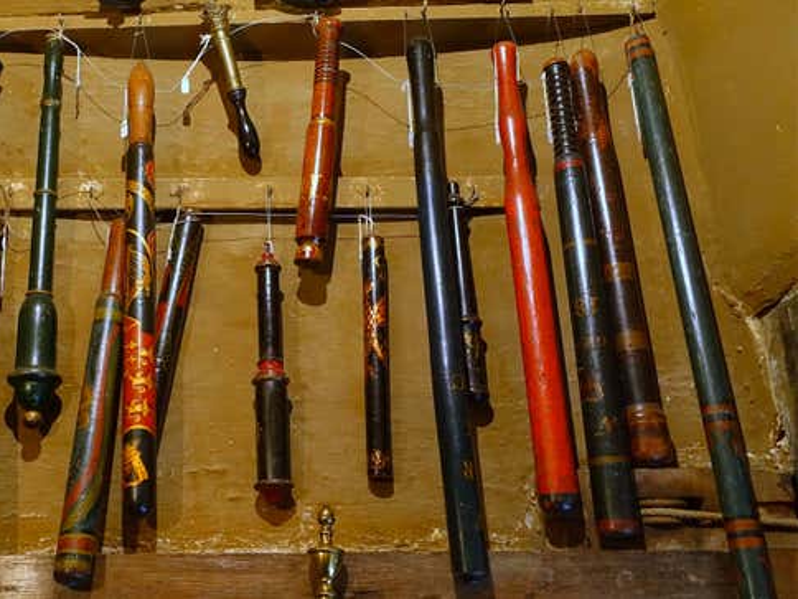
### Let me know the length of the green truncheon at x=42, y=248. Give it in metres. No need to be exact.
0.5 metres

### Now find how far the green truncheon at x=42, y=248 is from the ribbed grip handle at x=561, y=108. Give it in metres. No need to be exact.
0.7 metres

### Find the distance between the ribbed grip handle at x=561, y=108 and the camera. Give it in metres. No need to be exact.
1.9 metres

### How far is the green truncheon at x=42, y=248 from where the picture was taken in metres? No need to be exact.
1.8 metres

